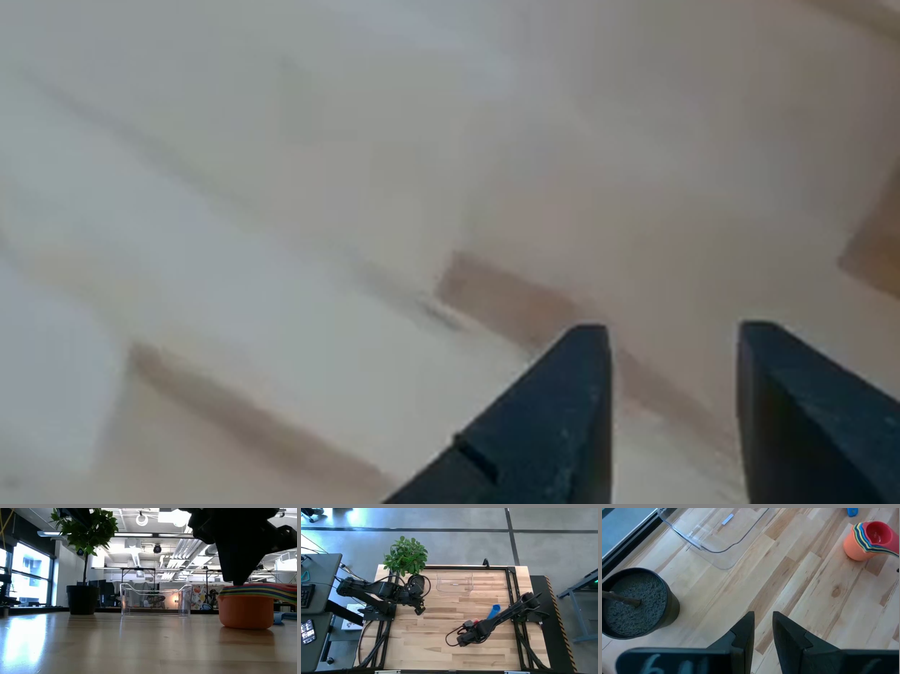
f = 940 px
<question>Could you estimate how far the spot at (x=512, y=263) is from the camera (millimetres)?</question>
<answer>Approximately 184 millimeters.</answer>
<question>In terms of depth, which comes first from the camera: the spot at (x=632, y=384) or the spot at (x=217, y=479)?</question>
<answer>The spot at (x=632, y=384).</answer>
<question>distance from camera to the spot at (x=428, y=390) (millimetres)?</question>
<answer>Approximately 200 millimeters.</answer>
